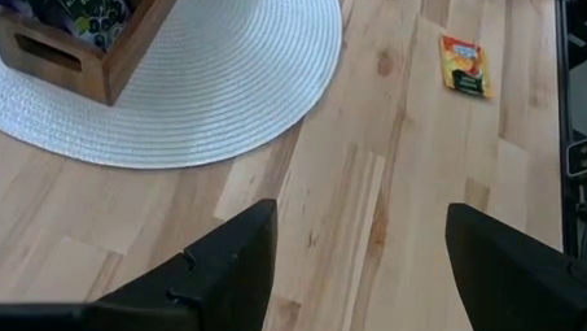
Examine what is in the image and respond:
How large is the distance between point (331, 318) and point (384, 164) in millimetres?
151

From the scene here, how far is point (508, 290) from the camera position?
0.247 feet

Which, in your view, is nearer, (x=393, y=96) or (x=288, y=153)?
(x=288, y=153)

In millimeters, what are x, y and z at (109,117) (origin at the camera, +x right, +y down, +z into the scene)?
(-142, -37, 338)

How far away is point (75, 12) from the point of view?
29.2cm

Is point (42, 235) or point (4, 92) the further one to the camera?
point (4, 92)

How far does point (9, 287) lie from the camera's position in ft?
0.93

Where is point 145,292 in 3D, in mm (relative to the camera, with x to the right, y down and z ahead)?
(-21, 19, 64)

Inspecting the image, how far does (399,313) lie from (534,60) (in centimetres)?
41.3

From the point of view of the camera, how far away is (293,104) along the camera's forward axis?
394 mm

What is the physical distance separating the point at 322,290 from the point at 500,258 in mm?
278

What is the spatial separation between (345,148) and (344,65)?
0.10m

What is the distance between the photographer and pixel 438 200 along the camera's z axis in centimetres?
40.8

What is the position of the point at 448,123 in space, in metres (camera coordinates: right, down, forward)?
(0.173, -0.046, 0.450)

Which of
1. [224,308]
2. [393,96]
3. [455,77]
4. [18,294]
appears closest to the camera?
[224,308]

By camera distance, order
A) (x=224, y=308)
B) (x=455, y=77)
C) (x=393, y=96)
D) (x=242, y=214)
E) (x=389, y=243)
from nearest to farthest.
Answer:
1. (x=224, y=308)
2. (x=242, y=214)
3. (x=389, y=243)
4. (x=393, y=96)
5. (x=455, y=77)

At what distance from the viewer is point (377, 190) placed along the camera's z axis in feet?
1.28

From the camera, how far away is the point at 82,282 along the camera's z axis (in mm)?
295

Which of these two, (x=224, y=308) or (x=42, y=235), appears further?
(x=42, y=235)

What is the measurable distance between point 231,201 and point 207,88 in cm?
10.3

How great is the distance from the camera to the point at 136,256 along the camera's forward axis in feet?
1.02

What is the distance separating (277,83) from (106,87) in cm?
14.6

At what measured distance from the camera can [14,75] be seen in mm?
327
